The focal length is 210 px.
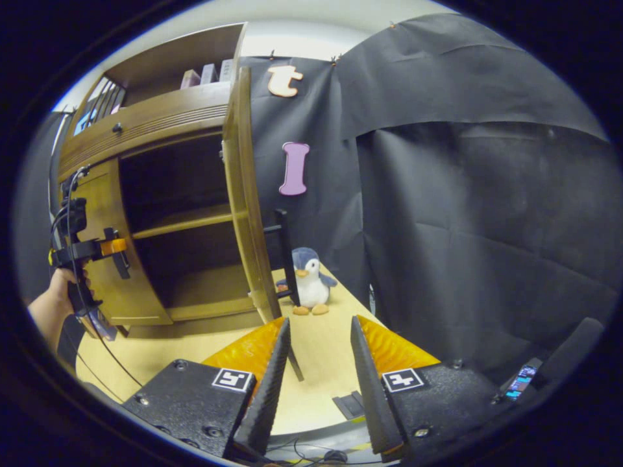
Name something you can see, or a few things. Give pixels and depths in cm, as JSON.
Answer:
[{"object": "light wooden floor", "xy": [318, 389], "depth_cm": 33.8}, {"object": "plush penguin", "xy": [309, 282], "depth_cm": 58.5}]

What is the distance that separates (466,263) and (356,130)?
77.5cm

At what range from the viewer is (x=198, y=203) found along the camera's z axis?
0.637 metres

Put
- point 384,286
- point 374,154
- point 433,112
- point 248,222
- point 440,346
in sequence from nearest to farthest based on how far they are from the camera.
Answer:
point 248,222 < point 433,112 < point 440,346 < point 374,154 < point 384,286

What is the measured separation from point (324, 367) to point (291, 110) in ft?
4.001

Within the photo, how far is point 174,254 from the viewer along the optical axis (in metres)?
0.681

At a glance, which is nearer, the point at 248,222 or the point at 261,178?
the point at 248,222

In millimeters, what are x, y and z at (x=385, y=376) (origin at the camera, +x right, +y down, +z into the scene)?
(29, 66, 61)

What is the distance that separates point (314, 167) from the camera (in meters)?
1.039

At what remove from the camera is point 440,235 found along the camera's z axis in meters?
0.557

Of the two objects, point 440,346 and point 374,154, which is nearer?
point 440,346

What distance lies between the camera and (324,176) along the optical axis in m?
1.065

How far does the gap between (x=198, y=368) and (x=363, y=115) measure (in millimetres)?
990

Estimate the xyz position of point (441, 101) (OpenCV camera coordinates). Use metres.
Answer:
(0.390, -0.466, 0.415)

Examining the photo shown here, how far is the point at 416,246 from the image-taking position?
2.116 feet

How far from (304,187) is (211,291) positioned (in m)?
0.731

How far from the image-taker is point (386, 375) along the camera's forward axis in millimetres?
62

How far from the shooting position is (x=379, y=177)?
797 mm
